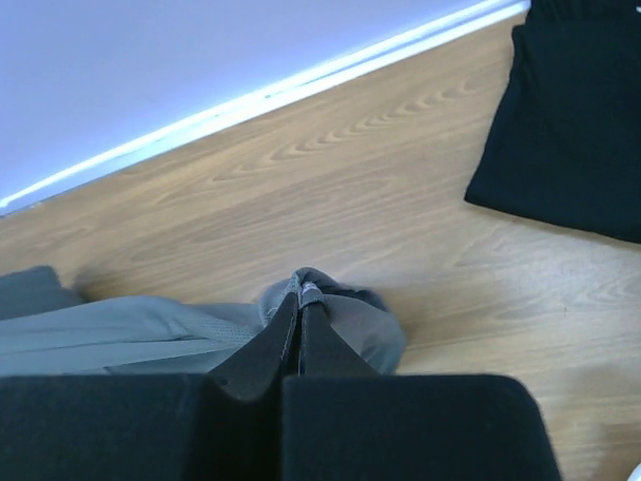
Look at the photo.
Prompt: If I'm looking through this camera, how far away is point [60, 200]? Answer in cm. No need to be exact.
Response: It's about 68cm away.

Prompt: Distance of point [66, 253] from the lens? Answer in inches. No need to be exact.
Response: About 26in.

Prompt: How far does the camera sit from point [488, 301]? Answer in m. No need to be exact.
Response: The depth is 0.40m.

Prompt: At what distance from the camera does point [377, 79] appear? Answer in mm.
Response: Depth: 483mm.

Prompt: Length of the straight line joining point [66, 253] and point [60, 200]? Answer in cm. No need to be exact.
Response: The distance is about 9cm.

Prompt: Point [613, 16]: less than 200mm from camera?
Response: no

